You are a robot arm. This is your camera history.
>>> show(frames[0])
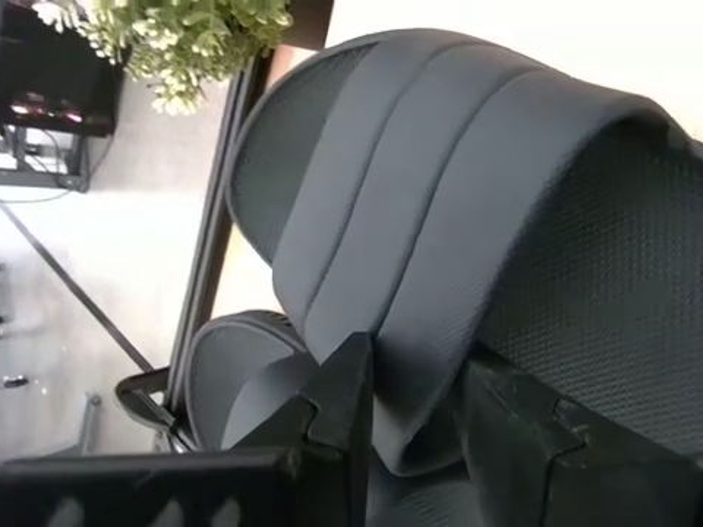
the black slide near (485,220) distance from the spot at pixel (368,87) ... 1.8 inches
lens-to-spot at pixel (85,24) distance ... 9.1 inches
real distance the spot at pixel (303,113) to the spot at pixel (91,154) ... 106.0 inches
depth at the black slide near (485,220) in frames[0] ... 3.4 inches
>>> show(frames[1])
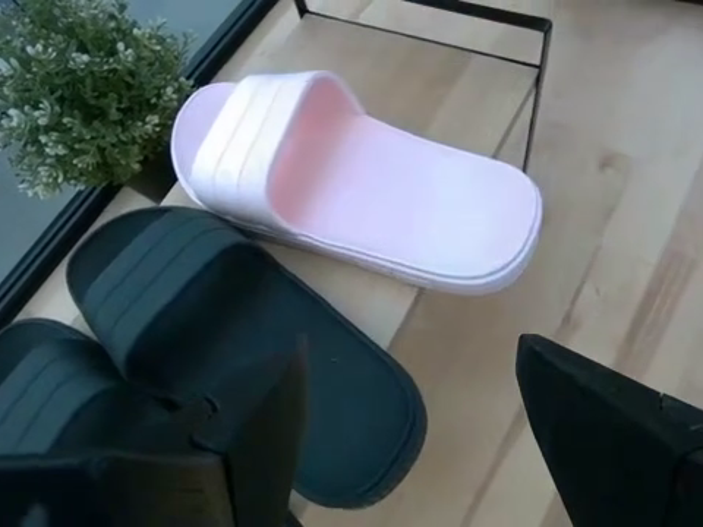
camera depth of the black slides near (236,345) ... 8.3 inches
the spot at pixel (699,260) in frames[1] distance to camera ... 14.8 inches
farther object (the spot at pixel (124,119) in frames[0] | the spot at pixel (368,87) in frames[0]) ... the spot at pixel (124,119) in frames[0]
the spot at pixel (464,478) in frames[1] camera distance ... 13.8 inches
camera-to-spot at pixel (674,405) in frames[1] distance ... 2.7 inches
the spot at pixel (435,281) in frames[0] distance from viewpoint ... 3.7 inches
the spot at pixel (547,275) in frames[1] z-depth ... 15.7 inches
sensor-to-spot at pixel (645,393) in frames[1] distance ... 2.9 inches
